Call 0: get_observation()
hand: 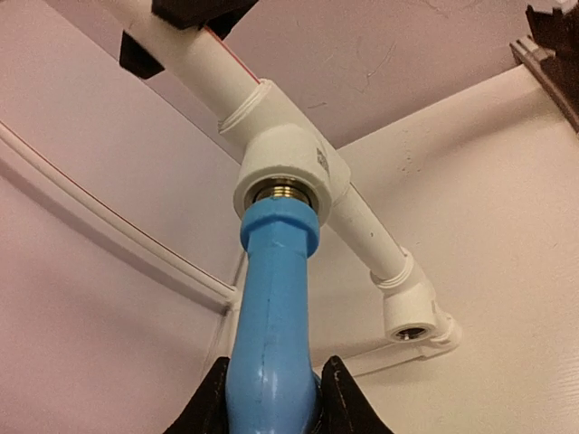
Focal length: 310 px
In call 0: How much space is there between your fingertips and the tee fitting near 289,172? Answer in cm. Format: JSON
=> {"estimate_cm": 6.7}
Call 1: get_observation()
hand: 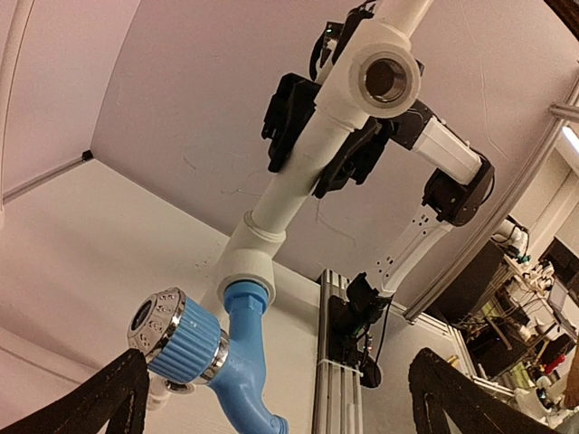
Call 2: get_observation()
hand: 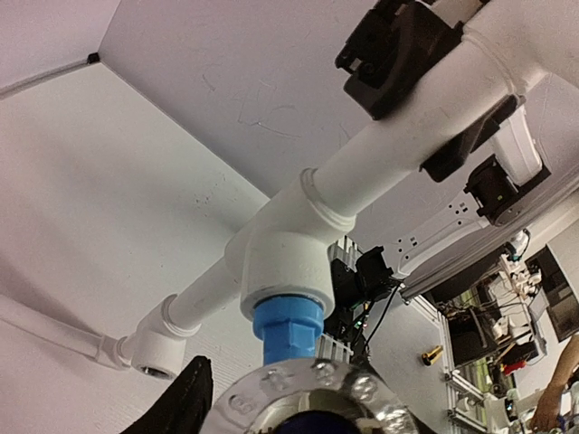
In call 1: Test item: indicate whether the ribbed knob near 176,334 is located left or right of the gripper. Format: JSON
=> {"estimate": "left"}
